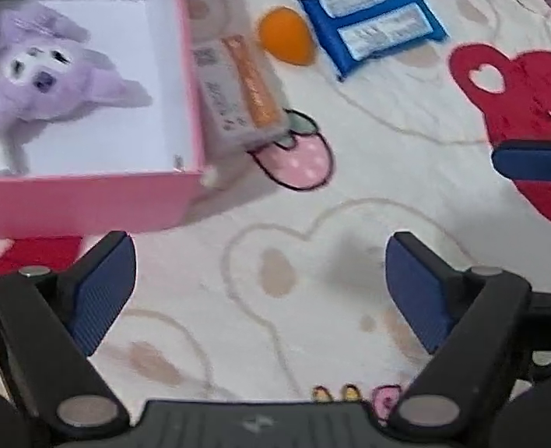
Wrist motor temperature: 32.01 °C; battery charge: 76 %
Operator: Give me the depth of the orange-and-white packet at <240, 94>.
Robot: around 42.3 cm
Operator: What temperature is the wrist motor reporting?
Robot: The wrist motor is reporting 32.01 °C.
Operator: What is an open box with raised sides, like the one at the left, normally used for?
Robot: It is used for holding and storing things together in one place.
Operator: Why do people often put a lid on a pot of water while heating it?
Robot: A lid keeps the heat in, so the water boils sooner.
Operator: Determine whether the blue pack at <373, 22> is positioned at a distance of less than 30 cm from the camera. True or false?
Robot: false
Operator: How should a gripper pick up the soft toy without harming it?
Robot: Close gently around its body and lift it slowly, without tugging on any small parts.
Operator: Distance from camera: which is greater, the purple plush at <46, 86> or the orange egg-shaped sponge at <287, 36>?
Robot: the orange egg-shaped sponge
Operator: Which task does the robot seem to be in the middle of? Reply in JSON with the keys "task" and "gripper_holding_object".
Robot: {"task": "sorting or packing small items on a table", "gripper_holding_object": false}
